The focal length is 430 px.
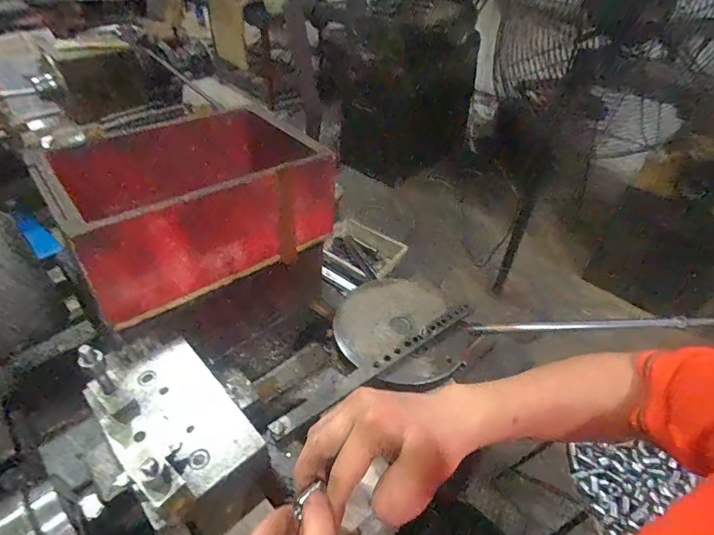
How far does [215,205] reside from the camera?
57.8 cm

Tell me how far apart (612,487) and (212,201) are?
72.8 centimetres

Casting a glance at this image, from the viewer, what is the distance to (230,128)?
2.395 ft

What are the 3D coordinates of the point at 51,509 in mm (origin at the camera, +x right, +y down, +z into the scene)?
(-236, 187, 331)

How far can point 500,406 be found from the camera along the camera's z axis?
13.14 inches

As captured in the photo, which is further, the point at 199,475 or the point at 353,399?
the point at 199,475

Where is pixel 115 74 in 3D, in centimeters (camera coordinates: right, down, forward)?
(-60.0, -47.9, 106.0)

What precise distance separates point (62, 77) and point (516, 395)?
123.6cm

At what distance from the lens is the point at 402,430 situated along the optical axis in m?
0.278

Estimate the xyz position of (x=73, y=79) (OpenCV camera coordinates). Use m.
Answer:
(-0.699, -0.464, 1.052)

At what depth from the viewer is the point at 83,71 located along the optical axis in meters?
1.045

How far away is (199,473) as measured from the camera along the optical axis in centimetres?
40.0

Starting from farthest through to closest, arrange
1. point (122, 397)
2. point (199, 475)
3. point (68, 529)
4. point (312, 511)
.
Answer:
1. point (122, 397)
2. point (199, 475)
3. point (68, 529)
4. point (312, 511)

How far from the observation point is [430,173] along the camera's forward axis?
0.781 m

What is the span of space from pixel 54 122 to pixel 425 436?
4.481ft

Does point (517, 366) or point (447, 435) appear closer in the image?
point (447, 435)

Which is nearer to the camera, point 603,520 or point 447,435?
point 447,435

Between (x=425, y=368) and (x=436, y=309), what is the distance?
105 mm

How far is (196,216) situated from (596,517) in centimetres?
73.7

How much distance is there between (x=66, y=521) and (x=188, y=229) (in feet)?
1.132

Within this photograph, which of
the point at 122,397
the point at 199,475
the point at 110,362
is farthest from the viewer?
the point at 110,362

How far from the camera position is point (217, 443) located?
42.4 centimetres

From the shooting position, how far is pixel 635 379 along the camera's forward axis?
352 millimetres
